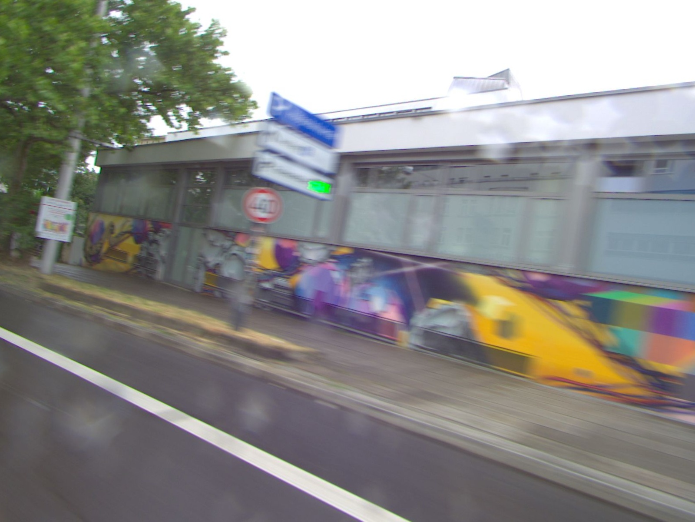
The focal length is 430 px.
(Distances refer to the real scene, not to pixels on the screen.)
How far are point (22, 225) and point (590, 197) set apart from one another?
52.6ft

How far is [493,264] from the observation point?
967 centimetres

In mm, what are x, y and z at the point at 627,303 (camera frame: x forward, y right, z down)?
(7785, 5094, 738)

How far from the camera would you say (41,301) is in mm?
9553

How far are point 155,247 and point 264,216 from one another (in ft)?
45.5

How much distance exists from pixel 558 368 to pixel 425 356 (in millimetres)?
2718

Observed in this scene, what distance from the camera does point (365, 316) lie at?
11451 millimetres

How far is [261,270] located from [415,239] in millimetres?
5752

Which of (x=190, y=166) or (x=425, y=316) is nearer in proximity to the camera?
(x=425, y=316)

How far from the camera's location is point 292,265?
13542mm

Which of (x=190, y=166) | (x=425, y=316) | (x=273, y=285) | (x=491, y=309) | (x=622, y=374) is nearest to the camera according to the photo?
(x=622, y=374)

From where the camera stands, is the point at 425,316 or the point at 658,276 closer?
the point at 658,276

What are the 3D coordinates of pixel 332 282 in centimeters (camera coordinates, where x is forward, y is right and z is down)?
(1236, -43, 60)

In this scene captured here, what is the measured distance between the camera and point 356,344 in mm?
9776

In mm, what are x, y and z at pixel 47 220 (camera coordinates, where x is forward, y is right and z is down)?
(12815, -8950, -1167)

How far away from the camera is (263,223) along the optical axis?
7501 millimetres

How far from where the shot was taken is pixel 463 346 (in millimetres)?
9680

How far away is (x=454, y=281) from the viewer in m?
9.96

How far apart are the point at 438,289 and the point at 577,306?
2.96 metres

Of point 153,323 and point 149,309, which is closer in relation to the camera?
point 153,323

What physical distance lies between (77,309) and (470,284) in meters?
8.46

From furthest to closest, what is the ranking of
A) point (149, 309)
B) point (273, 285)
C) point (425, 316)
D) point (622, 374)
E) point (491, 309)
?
point (273, 285) → point (425, 316) → point (491, 309) → point (149, 309) → point (622, 374)

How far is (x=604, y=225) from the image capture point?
8.50 meters
